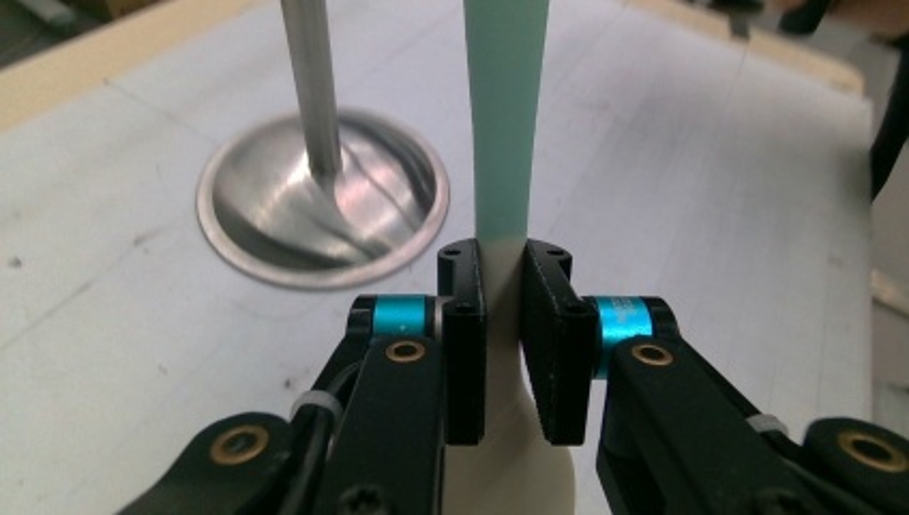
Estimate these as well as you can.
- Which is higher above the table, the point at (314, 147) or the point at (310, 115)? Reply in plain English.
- The one that's higher is the point at (310, 115).
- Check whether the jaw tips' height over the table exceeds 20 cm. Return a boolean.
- false
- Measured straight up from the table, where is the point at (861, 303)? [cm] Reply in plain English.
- Measured up from the table, the point at (861, 303) is at 0.0 cm.
